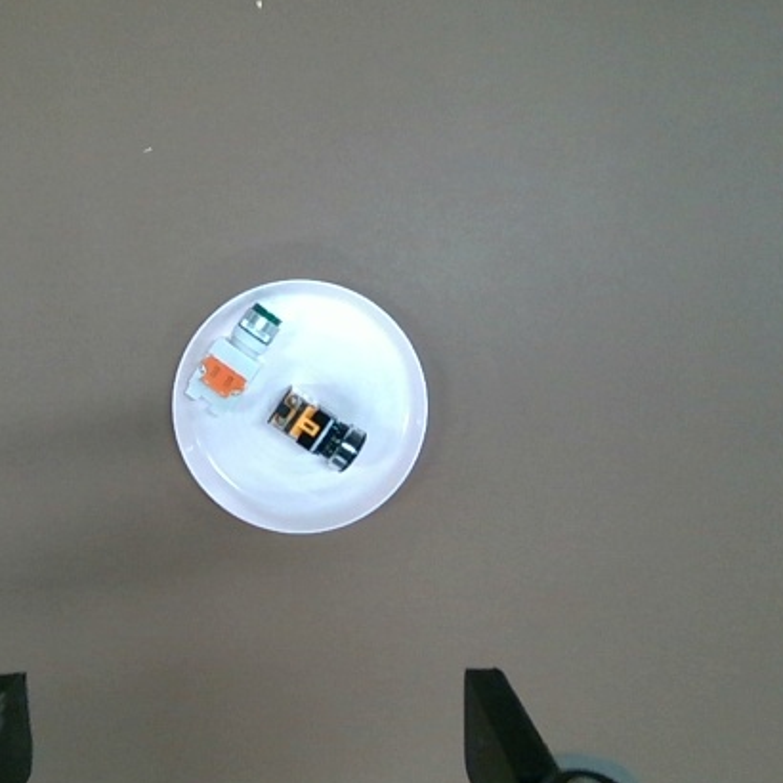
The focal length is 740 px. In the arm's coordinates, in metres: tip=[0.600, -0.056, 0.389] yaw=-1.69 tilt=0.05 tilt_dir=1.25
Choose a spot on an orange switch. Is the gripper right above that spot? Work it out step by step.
Orange switch: at (316, 428)
Where the gripper would land: (301, 446)
Gap right in the picture: about 0.011 m
Gap up in the picture: about 0.012 m
Picture right, in the arm's axes = (cos(yaw), sin(yaw)) = (cos(-1.69), sin(-1.69)) = (-0.119, -0.993)
Picture up, in the arm's axes = (-sin(yaw), cos(yaw)) = (0.993, -0.119)
Move = gap right * picture right + gap up * picture up = 0.011 * (-0.119, -0.993) + 0.012 * (0.993, -0.119) = (0.011, -0.012) m
Goal = tip + move = (0.600, -0.056) + (0.011, -0.012) = (0.611, -0.068) m
Distance to move = sqrt(0.011^2 + (-0.012)^2) = 0.016 m
Lined up (within 0.02 m)? 0.016 < 0.02, so yes
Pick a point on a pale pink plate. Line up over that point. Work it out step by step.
Pale pink plate: at (291, 493)
Where the gripper would land: (301, 446)
Gap right in the picture: about -0.009 m
Gap up in the picture: about -0.041 m
Picture right, in the arm's axes = (cos(yaw), sin(yaw)) = (cos(-1.69), sin(-1.69)) = (-0.119, -0.993)
Picture up, in the arm's axes = (-sin(yaw), cos(yaw)) = (0.993, -0.119)
Move = gap right * picture right + gap up * picture up = -0.009 * (-0.119, -0.993) + (-0.041) * (0.993, -0.119) = (-0.040, 0.014) m
Goal = tip + move = (0.600, -0.056) + (-0.040, 0.014) = (0.560, -0.042) m
Distance to move = sqrt((-0.040)^2 + 0.014^2) = 0.042 m
Lined up before moving (within 0.02 m)? 0.042 >= 0.02, so no
